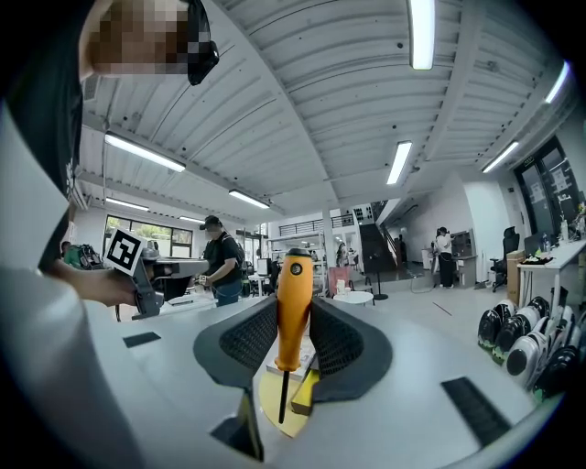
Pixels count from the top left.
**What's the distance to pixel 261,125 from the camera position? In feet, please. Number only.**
5.2

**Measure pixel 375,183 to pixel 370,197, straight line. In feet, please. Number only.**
2.1

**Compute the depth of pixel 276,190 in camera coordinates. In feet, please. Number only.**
11.6

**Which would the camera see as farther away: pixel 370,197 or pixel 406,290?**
pixel 370,197

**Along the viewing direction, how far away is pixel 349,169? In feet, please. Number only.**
8.8

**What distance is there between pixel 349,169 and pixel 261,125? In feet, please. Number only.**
6.4

